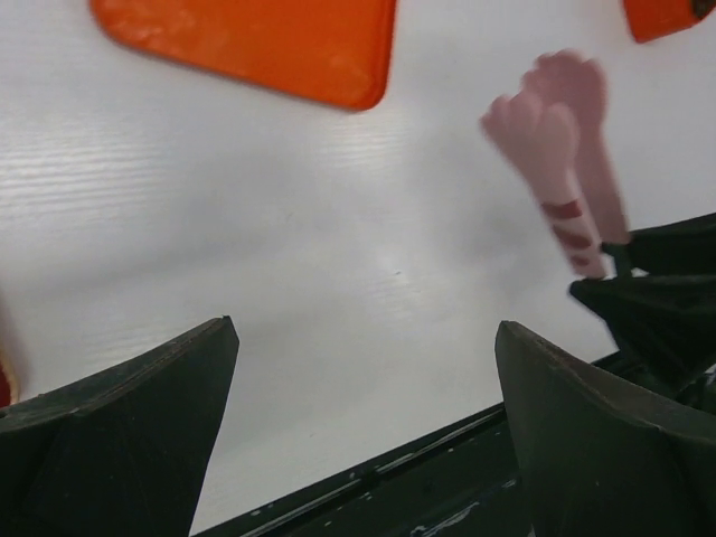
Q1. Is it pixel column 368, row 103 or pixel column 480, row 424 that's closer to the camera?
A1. Pixel column 368, row 103.

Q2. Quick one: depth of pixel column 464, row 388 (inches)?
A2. 17 inches.

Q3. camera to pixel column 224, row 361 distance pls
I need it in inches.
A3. 5 inches.

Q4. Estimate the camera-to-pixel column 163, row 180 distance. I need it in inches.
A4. 11 inches.

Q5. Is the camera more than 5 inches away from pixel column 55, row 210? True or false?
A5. True.

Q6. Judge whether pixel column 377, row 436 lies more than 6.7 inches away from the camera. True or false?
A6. True.

